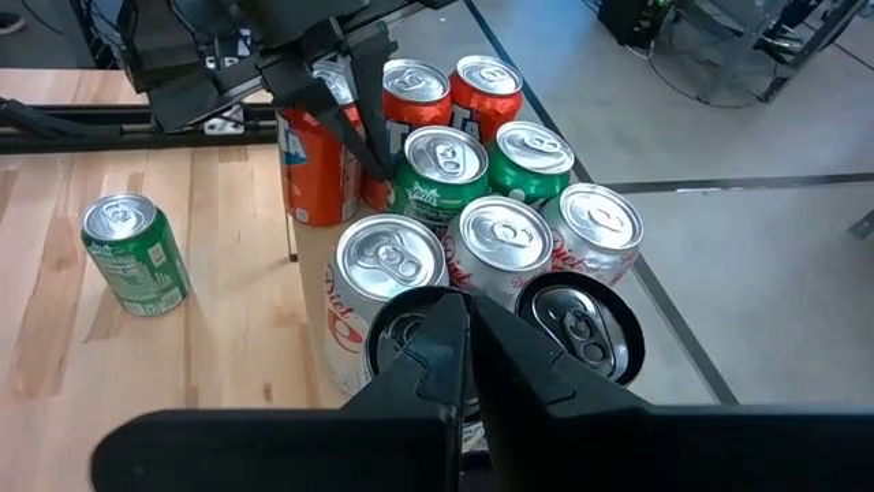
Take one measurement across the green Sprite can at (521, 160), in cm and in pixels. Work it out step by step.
True size ≈ 5.7 cm
Edges: (490, 148), (569, 179)
Size in pixels = √((569 - 490)² + (179 - 148)²) = 85 px
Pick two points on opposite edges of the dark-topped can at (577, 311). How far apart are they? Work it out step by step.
True size ≈ 5.2 cm
Edges: (533, 280), (642, 359)
Size in pixels = √((642 - 533)² + (359 - 280)²) = 135 px
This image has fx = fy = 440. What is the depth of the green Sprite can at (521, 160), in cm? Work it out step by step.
Distance = focal length × true size / size in pixels = 440 × 5.7 / 85 = 29.5 cm
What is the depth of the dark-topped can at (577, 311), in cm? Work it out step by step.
Distance = focal length × true size / size in pixels = 440 × 5.2 / 135 = 16.9 cm
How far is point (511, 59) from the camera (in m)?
2.669
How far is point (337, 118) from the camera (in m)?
0.252
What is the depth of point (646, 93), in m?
2.724
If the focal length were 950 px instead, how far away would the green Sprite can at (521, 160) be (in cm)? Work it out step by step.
Distance = focal length × true size / size in pixels = 950 × 5.7 / 85 = 63.7 cm
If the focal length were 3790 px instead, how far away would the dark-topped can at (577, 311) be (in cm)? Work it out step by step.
Distance = focal length × true size / size in pixels = 3790 × 5.2 / 135 = 146.0 cm
